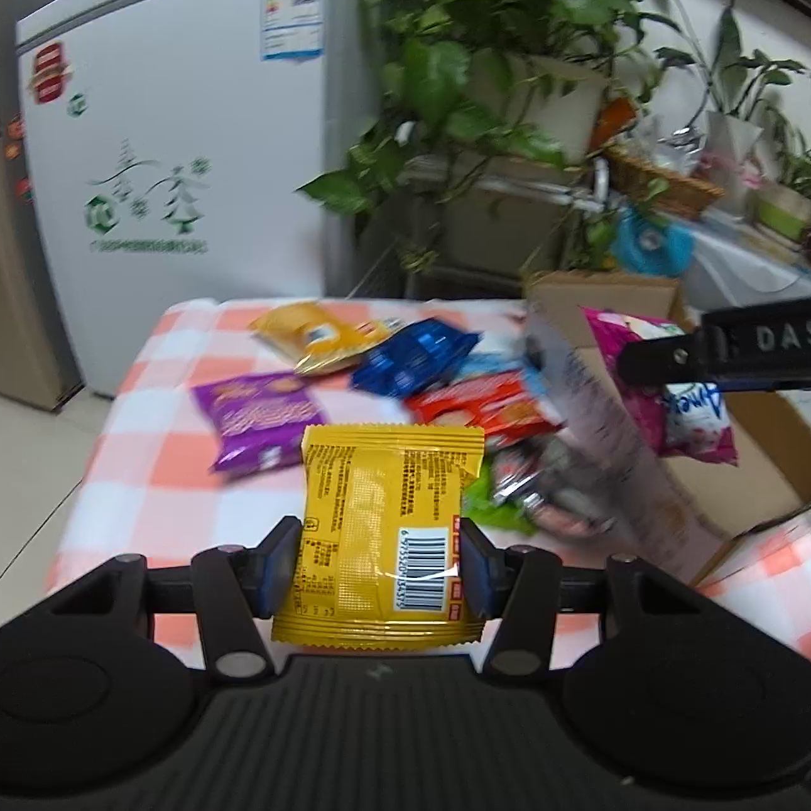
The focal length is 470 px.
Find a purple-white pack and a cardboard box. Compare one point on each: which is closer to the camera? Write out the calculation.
Purple-white pack: at (259, 415), depth ≈ 30.1 cm
Cardboard box: at (696, 517), depth ≈ 21.5 cm
Compare the depths: 21.5 < 30.1
Answer: cardboard box
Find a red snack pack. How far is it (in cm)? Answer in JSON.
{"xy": [497, 404], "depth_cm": 29.7}
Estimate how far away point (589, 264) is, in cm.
46.2
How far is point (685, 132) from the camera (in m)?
0.529
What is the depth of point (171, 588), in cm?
9.1
